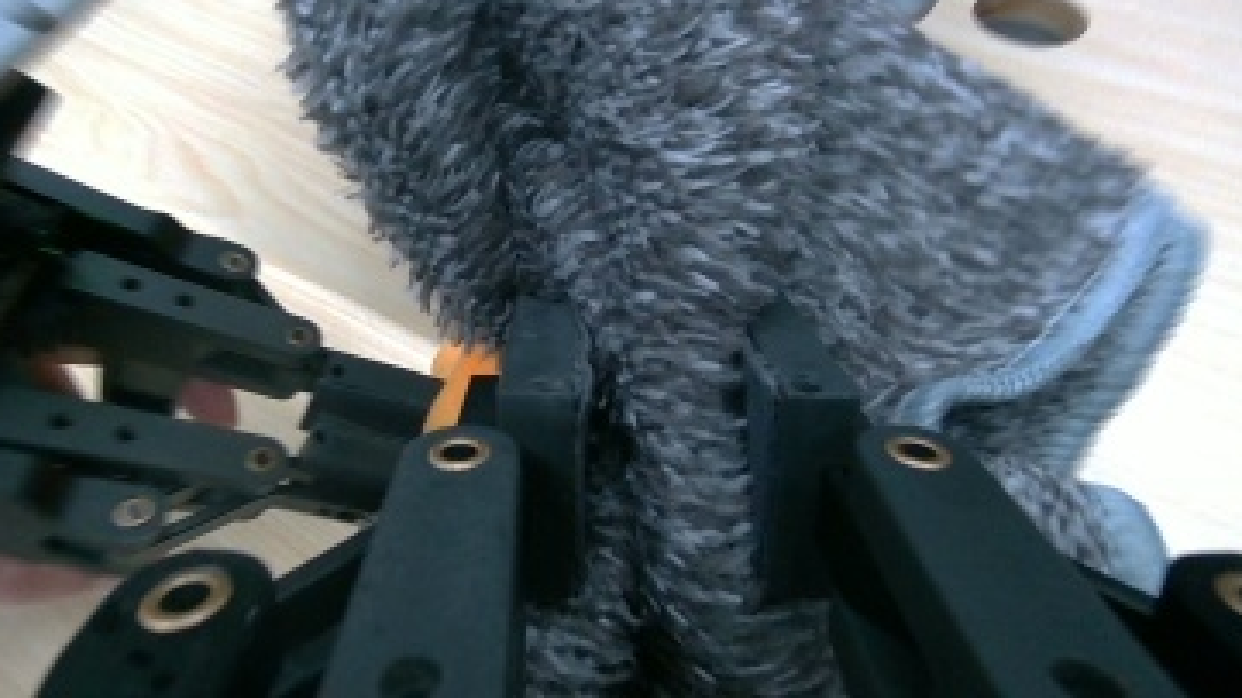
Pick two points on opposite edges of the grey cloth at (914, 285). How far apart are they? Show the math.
Physical size ≈ 11.6 cm
Edge pixels: (414, 285), (1195, 285)
Size in pixels = 1195 - 414 = 781 px
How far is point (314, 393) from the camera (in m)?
0.158
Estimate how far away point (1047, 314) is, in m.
0.108
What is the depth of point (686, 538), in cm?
8.5
